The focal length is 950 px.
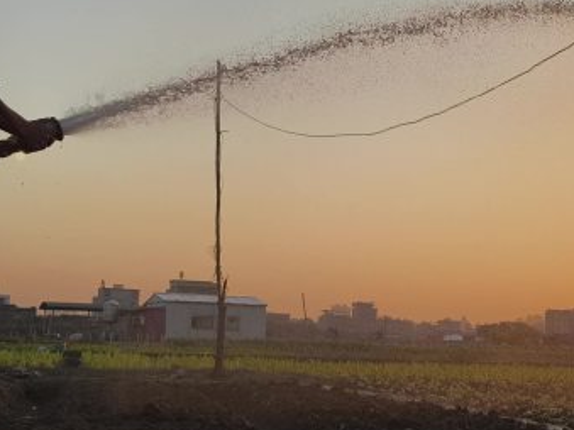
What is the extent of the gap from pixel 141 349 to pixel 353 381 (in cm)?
1990

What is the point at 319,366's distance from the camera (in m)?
33.3

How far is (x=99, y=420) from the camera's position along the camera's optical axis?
10.5m

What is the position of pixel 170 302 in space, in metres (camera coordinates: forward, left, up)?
(70.02, 8.36, -6.28)

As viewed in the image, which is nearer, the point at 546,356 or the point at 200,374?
the point at 200,374

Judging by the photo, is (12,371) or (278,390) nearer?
(278,390)

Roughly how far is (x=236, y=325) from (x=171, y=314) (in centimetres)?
541

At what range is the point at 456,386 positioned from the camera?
25831 millimetres

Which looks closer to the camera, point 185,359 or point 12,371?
point 12,371

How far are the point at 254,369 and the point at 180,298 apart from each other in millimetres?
43480

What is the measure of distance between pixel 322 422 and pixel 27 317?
54.8m

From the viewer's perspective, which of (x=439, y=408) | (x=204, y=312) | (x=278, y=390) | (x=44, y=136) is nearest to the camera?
(x=44, y=136)

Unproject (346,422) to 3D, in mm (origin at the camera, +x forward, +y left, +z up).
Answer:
(12265, -767, -2657)

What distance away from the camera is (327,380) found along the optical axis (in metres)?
23.8

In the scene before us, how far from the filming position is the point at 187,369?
27.2m

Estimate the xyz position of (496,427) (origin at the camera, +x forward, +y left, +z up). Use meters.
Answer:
(11.30, -2.51, -2.55)

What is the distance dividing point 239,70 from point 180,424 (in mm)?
4612

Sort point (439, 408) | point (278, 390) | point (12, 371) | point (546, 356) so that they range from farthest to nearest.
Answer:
point (546, 356) → point (12, 371) → point (278, 390) → point (439, 408)

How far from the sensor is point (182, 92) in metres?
9.78

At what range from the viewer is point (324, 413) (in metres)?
13.5

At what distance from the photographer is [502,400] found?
67.6 ft

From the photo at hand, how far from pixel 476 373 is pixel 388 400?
18.3m

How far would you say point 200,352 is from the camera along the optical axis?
139ft
